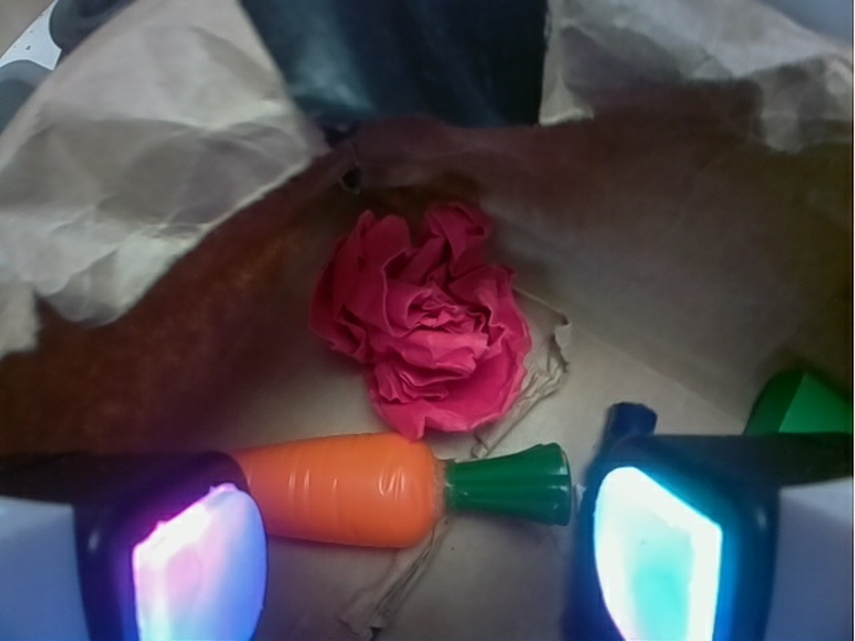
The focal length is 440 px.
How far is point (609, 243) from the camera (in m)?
0.135
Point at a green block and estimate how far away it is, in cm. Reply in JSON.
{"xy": [796, 403], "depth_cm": 12.1}
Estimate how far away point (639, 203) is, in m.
0.121
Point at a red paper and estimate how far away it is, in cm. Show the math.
Position in the image: (422, 313)
Edges: (386, 216), (450, 430)
Size in the image = sqrt((450 - 386)^2 + (430 - 216)^2) = 223 px
True size: about 5.4 cm
Distance = focal length * true size / size in the image = 440 * 5.4 / 223 = 10.7 cm
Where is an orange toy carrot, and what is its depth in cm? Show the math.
Position in the image: (376, 490)
Edges: (401, 437), (401, 546)
Size in the image = 546 - 437 = 109 px
True size: about 2.7 cm
Distance = focal length * true size / size in the image = 440 * 2.7 / 109 = 10.9 cm
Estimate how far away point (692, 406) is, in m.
0.135
